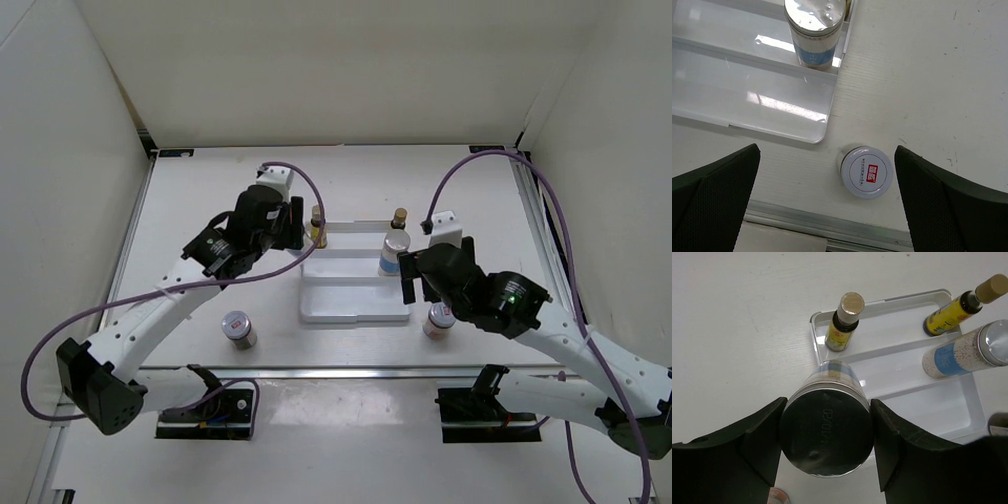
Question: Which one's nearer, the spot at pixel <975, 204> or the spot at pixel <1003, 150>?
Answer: The spot at pixel <975, 204>.

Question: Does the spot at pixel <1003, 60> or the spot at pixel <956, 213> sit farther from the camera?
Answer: The spot at pixel <1003, 60>.

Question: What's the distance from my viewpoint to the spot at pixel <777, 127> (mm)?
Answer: 351 millimetres.

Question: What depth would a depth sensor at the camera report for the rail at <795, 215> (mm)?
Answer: 356 millimetres.

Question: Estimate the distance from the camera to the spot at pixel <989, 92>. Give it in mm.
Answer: 384 millimetres.

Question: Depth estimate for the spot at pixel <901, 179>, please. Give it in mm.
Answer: 135 millimetres.

